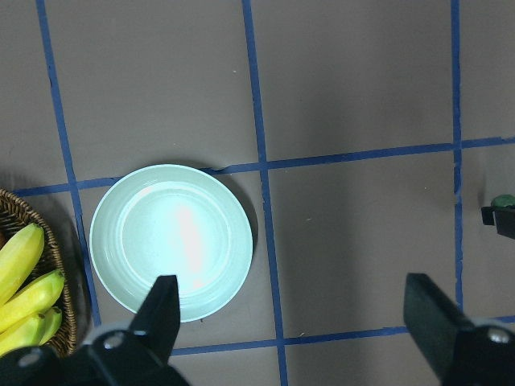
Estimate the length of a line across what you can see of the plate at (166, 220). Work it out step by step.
True size ≈ 19.5 cm
Edge pixels: (91, 225), (251, 257)
Size in the image = √((251 − 91)² + (257 − 225)²) = 163 px
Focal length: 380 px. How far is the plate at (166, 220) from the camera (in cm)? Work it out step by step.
Depth = focal length × true size ÷ size in the image = 380 × 19.5 ÷ 163 = 45.5 cm
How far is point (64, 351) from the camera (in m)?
0.47
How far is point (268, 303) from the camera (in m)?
0.49
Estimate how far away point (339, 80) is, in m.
0.45
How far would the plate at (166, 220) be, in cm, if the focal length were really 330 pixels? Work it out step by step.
Depth = focal length × true size ÷ size in the image = 330 × 19.5 ÷ 163 = 39.5 cm
